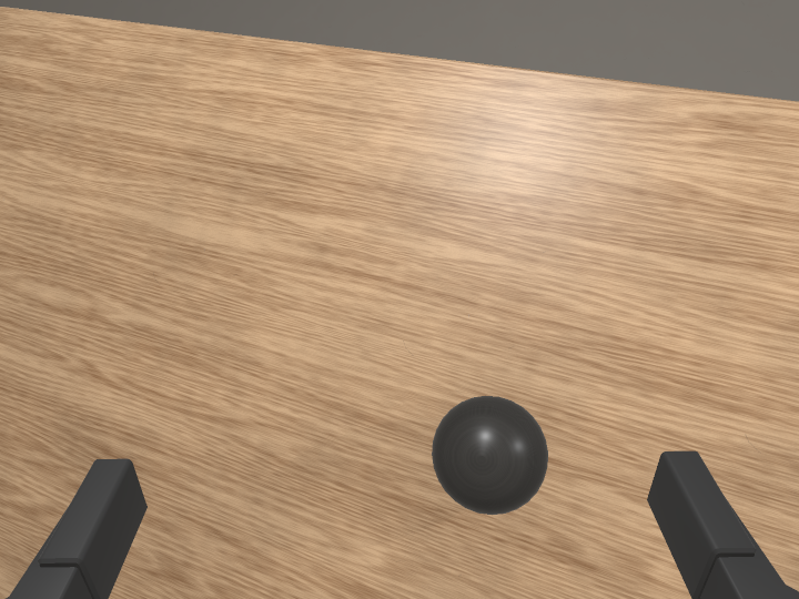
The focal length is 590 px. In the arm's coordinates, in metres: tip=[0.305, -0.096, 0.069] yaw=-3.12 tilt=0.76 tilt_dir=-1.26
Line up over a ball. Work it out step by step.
Ball: at (489, 455)
Spot straight below the gripper: (494, 434)
Offset right in the picture ≈ -0.002 m
Offset up in the picture ≈ -0.009 m
Picture right, in the arm's axes = (cos(yaw), sin(yaw)) = (cos(-3.12), sin(-3.12)) = (-1.000, -0.022)
Picture up, in the arm's axes = (-sin(yaw), cos(yaw)) = (0.022, -1.000)
Move = offset right × picture right + offset up × picture up = -0.002 × (-1.000, -0.022) + (-0.009) × (0.022, -1.000) = (0.002, 0.009) m
Goal = tip + move = (0.305, -0.096) + (0.002, 0.009) = (0.307, -0.087) m
Length of the move = √(0.002² + 0.009²) = 0.009 m
Lined up before moving (within 0.02 m)? 0.009 < 0.02, so yes
